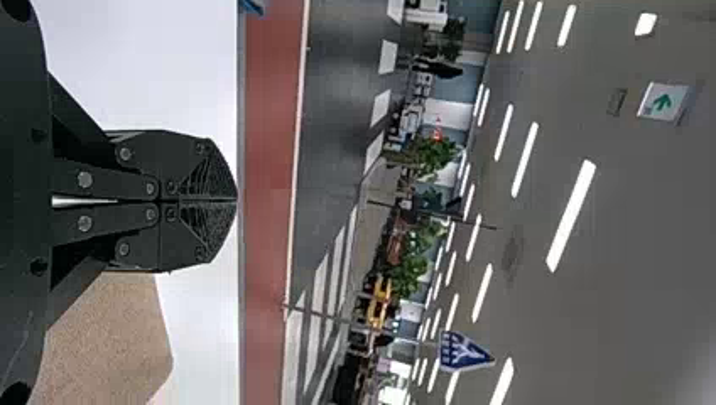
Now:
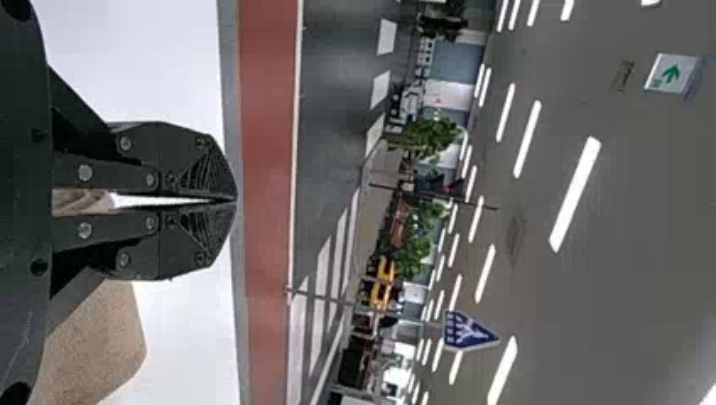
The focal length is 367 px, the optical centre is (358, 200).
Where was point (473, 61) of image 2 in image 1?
[472, 81]
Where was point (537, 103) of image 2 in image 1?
[535, 124]
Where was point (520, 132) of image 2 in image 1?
[518, 152]
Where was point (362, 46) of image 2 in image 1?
[363, 66]
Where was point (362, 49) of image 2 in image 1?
[363, 69]
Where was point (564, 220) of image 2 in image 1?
[561, 240]
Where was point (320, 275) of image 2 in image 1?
[316, 292]
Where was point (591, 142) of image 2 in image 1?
[587, 164]
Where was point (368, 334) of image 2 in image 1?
[364, 352]
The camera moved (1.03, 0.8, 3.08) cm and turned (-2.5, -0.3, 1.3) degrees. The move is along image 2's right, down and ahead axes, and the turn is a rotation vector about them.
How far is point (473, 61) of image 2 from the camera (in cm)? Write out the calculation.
In image 1: (472, 81)
Lens distortion: small
Corrected for the turn = (472, 81) rotated by (2.5, 0.3, -1.3) degrees = (473, 60)
Shift in y = 60 - 61 = -1 px, too small to triangulate
Depth by eye ≈ 1263.6 cm
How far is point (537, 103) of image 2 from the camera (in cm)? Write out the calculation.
In image 1: (535, 124)
Lens distortion: small
Corrected for the turn = (535, 124) rotated by (2.5, 0.3, -1.3) degrees = (537, 103)
Shift in x = 537 - 537 = 0 px, too small to triangulate
Depth by eye ≈ 575.1 cm
